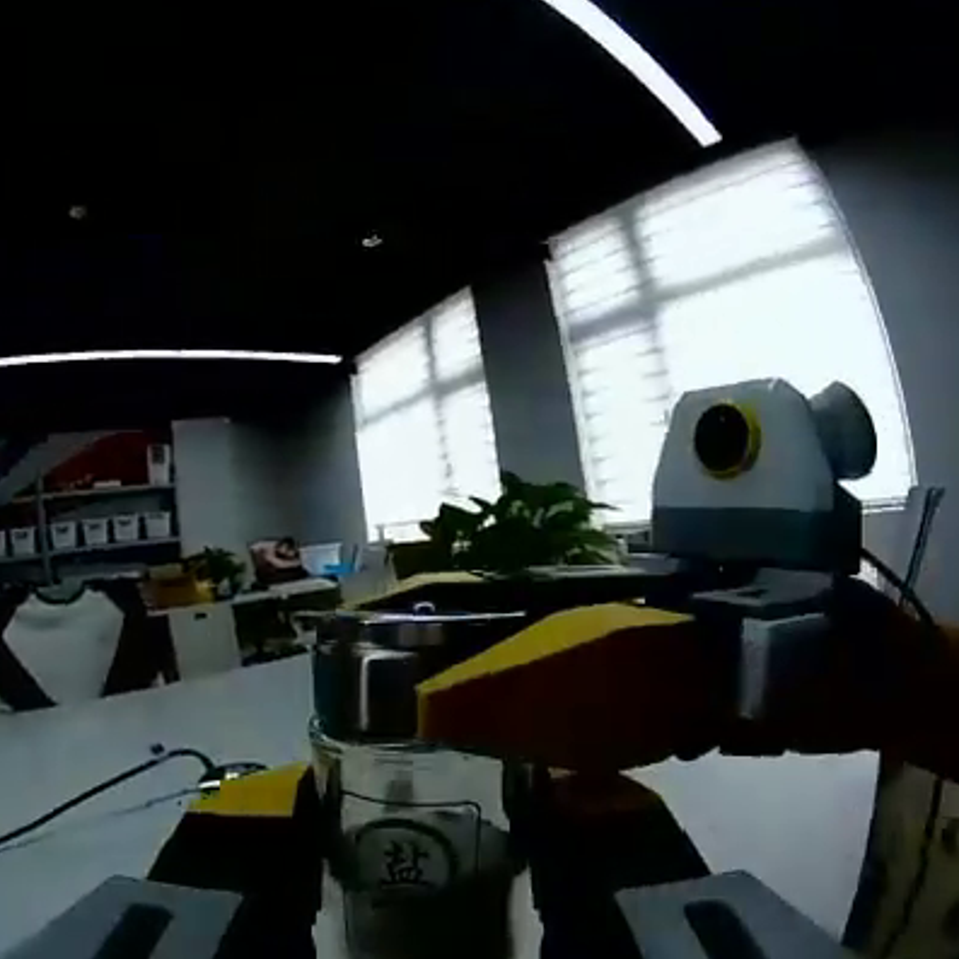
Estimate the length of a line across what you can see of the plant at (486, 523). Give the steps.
Real size: about 35.0 cm
Endpoints: (424, 530), (592, 513)
Apparent size = sqrt((592 - 424)^2 + (530 - 513)^2) = 169 px
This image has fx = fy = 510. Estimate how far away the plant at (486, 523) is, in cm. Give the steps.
Depth = focal length * real size / apparent size = 510 * 35.0 / 169 = 105.6 cm
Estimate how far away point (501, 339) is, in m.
3.023
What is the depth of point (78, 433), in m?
4.285
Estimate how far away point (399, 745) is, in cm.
8.5
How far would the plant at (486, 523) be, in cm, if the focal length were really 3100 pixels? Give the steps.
Depth = focal length * real size / apparent size = 3100 * 35.0 / 169 = 642.0 cm
